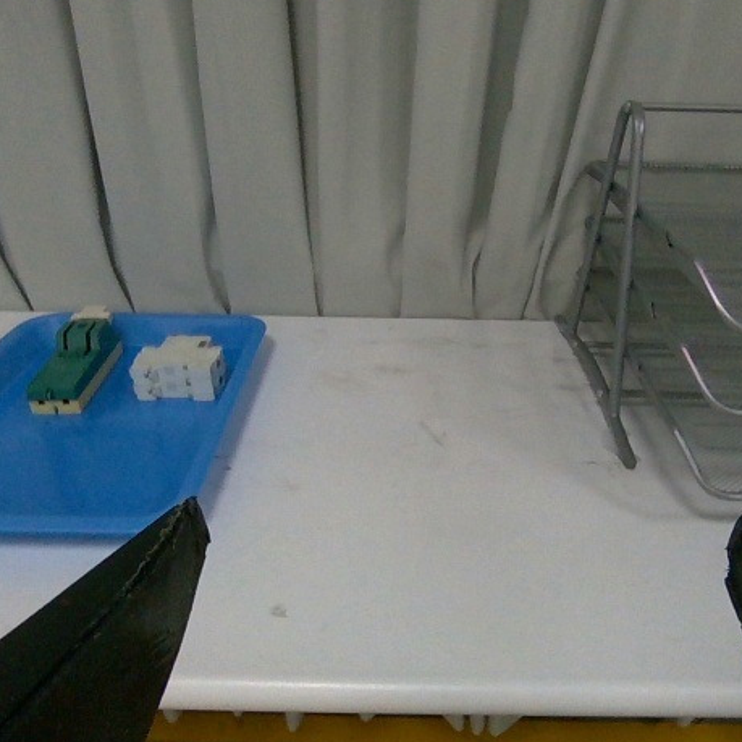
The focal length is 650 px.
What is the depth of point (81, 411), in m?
0.586
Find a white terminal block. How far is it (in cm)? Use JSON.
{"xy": [185, 367], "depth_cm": 58.6}
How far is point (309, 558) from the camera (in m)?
0.444
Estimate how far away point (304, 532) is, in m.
0.465
